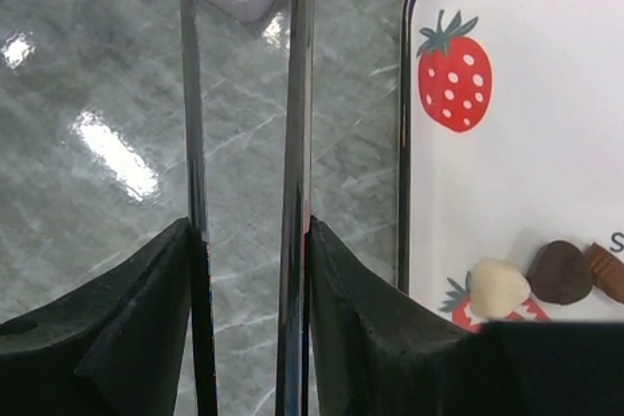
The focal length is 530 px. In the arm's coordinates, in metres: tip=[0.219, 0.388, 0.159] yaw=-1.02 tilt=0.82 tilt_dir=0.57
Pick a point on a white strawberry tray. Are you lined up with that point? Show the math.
White strawberry tray: at (545, 44)
Where the gripper would land if lowered vertically: (264, 186)
Error right in the image ≈ 0.153 m
Error up in the image ≈ 0.077 m
Image right, in the arm's axes = (cos(yaw), sin(yaw)) = (cos(-1.02), sin(-1.02)) = (0.523, -0.852)
Image up, in the arm's axes = (-sin(yaw), cos(yaw)) = (0.852, 0.523)
Move = error right * image right + error up * image up = 0.153 * (0.523, -0.852) + 0.077 * (0.852, 0.523) = (0.146, -0.090) m
New position = tip + move = (0.219, 0.388) + (0.146, -0.090) = (0.365, 0.298) m
Distance to move = sqrt(0.146^2 + (-0.090)^2) = 0.172 m
Lined up (within 0.02 m)? 0.172 >= 0.02, so no
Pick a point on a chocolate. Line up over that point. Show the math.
Chocolate: at (560, 275)
Where the gripper would land if lowered vertically: (264, 186)
Error right in the image ≈ 0.154 m
Error up in the image ≈ -0.044 m
Image right, in the arm's axes = (cos(yaw), sin(yaw)) = (cos(-1.02), sin(-1.02)) = (0.523, -0.852)
Image up, in the arm's axes = (-sin(yaw), cos(yaw)) = (0.852, 0.523)
Move = error right * image right + error up * image up = 0.154 * (0.523, -0.852) + (-0.044) * (0.852, 0.523) = (0.043, -0.154) m
New position = tip + move = (0.219, 0.388) + (0.043, -0.154) = (0.262, 0.234) m
Distance to move = sqrt(0.043^2 + (-0.154)^2) = 0.160 m
Lined up already (within 0.02 m)? 0.160 >= 0.02, so no
